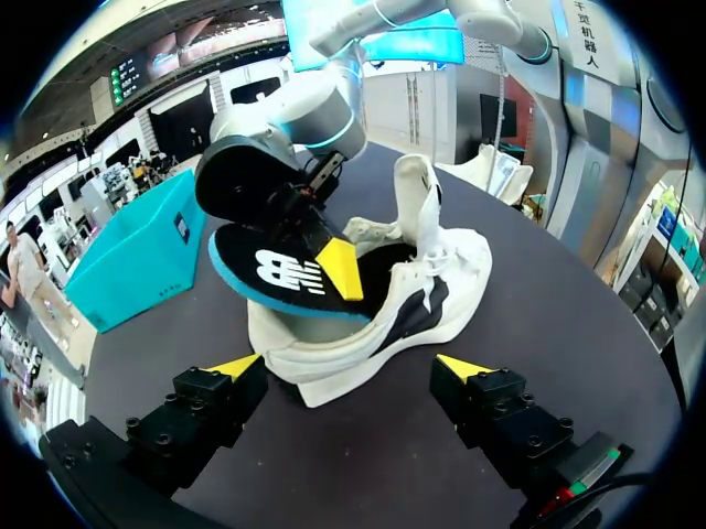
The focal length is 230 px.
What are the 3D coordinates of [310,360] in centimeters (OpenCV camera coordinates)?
(-2.8, 6.2, 14.9)

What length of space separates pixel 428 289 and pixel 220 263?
159 millimetres

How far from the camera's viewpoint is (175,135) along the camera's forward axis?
4.080 meters

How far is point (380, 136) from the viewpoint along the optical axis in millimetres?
4027

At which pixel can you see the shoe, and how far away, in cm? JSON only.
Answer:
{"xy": [420, 309], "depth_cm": 18.9}

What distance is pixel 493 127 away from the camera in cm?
129.7

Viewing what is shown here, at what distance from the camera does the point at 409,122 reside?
3.197 metres

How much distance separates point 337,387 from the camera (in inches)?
7.64

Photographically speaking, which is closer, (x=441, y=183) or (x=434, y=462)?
(x=434, y=462)

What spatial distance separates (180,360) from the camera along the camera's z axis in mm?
234

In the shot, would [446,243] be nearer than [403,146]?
Yes

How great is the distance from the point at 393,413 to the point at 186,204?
1.761 ft

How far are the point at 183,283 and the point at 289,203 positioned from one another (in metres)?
0.287

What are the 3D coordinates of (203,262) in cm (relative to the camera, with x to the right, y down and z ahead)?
(-28.2, -1.4, 38.4)

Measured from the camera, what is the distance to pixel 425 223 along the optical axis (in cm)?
15.4

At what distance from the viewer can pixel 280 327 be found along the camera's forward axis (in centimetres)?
14.7

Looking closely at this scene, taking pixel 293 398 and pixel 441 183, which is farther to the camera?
pixel 441 183

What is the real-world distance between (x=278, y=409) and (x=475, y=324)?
0.233 meters
